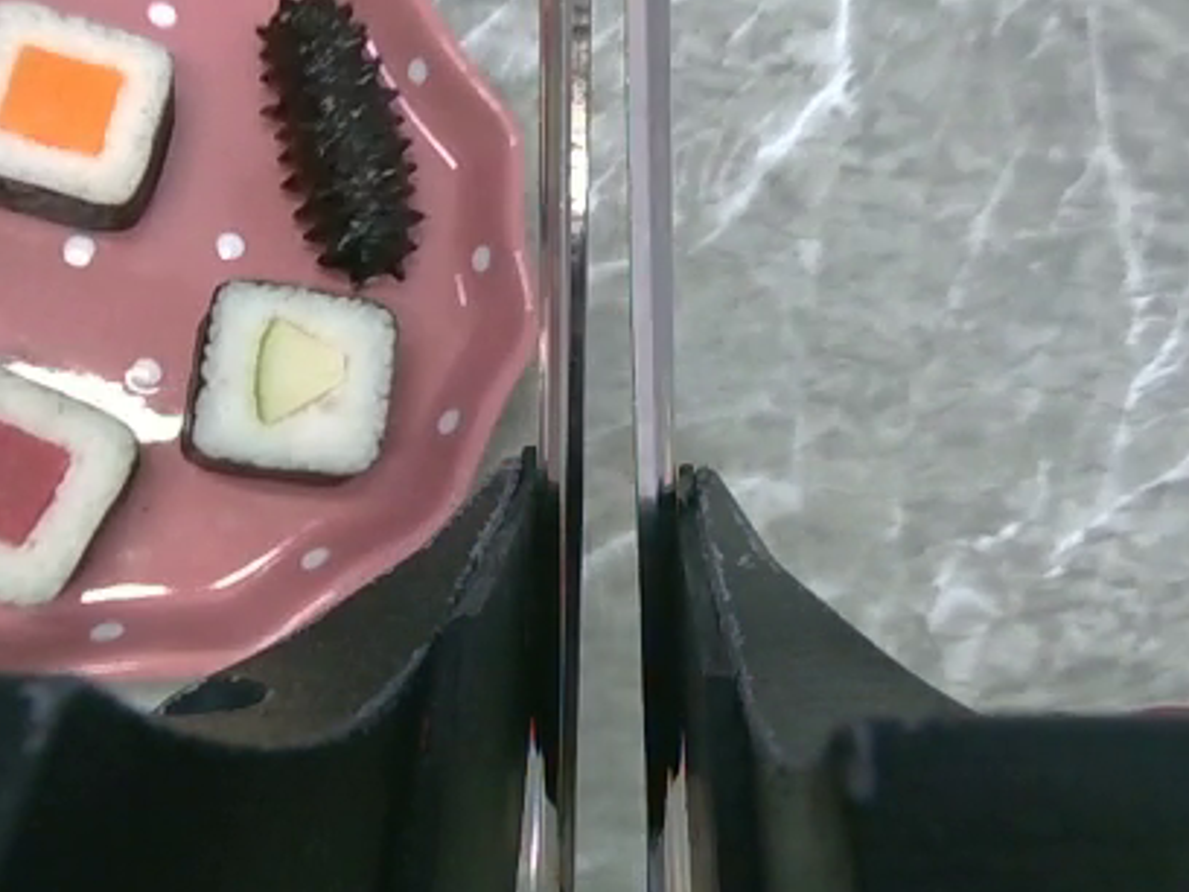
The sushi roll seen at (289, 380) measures 1.6 in across.
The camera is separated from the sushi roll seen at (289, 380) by 9.7 in.
